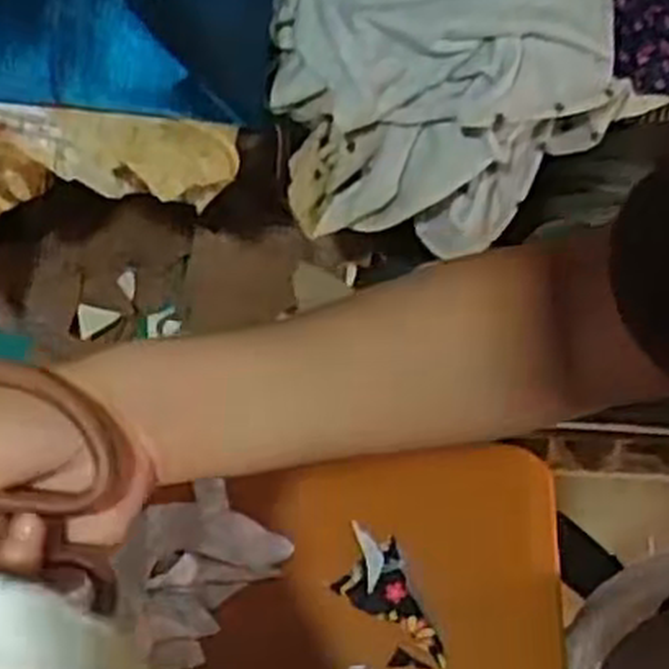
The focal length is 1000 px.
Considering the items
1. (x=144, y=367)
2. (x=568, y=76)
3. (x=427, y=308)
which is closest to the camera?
(x=144, y=367)

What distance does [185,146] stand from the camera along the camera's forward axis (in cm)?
57.2

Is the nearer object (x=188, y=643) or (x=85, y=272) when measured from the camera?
(x=188, y=643)

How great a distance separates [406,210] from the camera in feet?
1.954

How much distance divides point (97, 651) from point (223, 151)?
355 millimetres

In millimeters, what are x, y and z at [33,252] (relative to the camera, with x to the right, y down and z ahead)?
(-246, -66, 815)

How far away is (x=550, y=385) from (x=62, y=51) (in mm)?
332

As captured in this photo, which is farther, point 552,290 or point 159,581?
point 159,581

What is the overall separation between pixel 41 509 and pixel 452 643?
33.8 centimetres

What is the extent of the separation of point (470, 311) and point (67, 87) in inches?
11.36

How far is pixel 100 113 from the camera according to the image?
1.840ft

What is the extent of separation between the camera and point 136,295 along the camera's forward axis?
2.688 feet

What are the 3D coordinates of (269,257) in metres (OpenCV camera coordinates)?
(-0.053, -0.061, 0.812)

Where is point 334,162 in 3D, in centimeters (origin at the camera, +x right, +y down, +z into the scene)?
(0.0, -10.0, 59.7)

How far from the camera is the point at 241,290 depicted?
819 mm

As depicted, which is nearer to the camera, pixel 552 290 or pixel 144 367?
pixel 144 367

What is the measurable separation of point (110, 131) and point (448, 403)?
0.943ft

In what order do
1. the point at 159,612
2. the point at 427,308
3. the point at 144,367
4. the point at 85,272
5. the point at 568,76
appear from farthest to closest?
the point at 85,272, the point at 159,612, the point at 568,76, the point at 427,308, the point at 144,367

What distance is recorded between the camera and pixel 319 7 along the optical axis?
1.805 feet

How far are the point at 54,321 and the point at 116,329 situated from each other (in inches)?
1.96

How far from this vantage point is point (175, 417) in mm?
347

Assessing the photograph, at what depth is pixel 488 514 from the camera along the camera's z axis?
0.611 metres

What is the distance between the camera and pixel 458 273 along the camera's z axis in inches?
15.70
